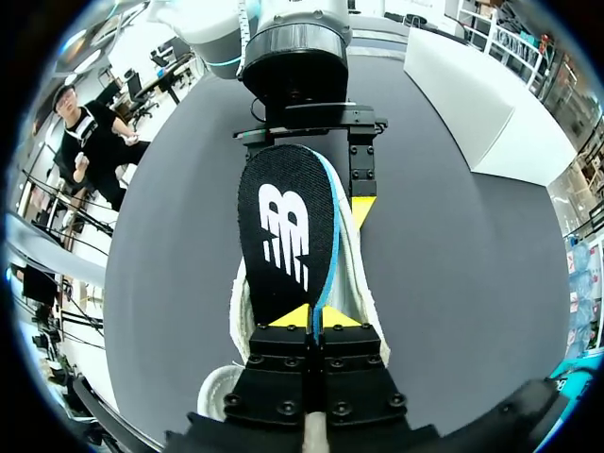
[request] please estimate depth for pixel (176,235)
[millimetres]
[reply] 230
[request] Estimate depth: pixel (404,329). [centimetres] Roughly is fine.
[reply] 17
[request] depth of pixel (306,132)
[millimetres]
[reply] 165
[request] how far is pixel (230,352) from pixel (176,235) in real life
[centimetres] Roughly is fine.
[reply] 17
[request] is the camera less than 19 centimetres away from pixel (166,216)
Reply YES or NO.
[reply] NO
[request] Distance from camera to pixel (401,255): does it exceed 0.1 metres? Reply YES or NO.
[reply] YES
